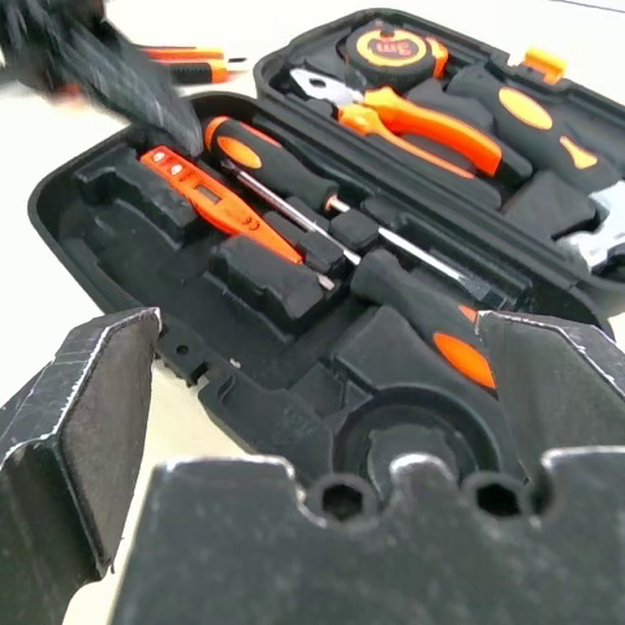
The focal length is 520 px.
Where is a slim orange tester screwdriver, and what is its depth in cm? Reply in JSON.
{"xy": [201, 195], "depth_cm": 25.3}
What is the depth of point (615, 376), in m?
0.07
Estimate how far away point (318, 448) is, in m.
0.18
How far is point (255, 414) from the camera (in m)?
0.18
